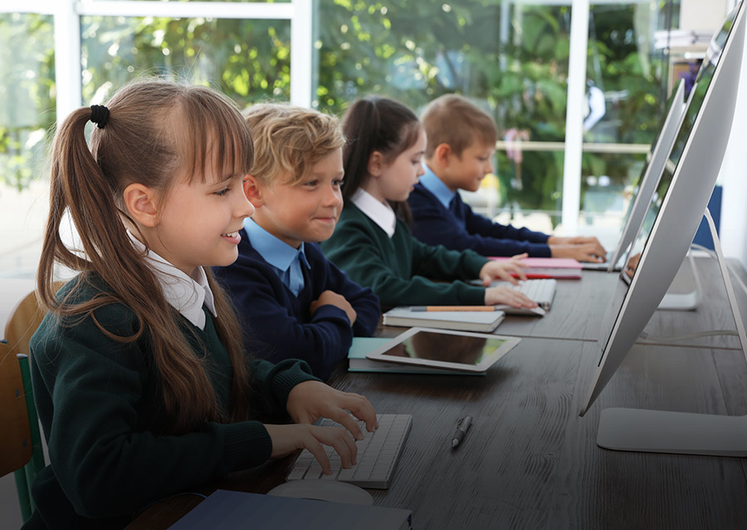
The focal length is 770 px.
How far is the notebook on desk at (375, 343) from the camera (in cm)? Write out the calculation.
Edges: (347, 368), (476, 373)
Actual size ~ 21.7 cm
Apparent size = sqrt((476 - 347)**2 + (373 - 368)**2) = 129 px
Depth = focal length * actual size / apparent size = 770 * 21.7 / 129 = 129.5 cm
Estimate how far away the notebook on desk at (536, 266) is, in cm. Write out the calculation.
Edges: (490, 259), (577, 261)
Actual size ~ 26.1 cm
Apparent size = sqrt((577 - 490)**2 + (261 - 259)**2) = 87 px
Depth = focal length * actual size / apparent size = 770 * 26.1 / 87 = 231.0 cm
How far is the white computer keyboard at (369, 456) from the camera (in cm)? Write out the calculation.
Edges: (287, 479), (411, 415)
Actual size ~ 16.4 cm
Apparent size = sqrt((411 - 287)**2 + (479 - 415)**2) = 140 px
Depth = focal length * actual size / apparent size = 770 * 16.4 / 140 = 90.2 cm
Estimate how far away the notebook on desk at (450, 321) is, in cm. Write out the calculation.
Edges: (382, 316), (501, 322)
Actual size ~ 24.8 cm
Apparent size = sqrt((501 - 382)**2 + (322 - 316)**2) = 119 px
Depth = focal length * actual size / apparent size = 770 * 24.8 / 119 = 160.5 cm
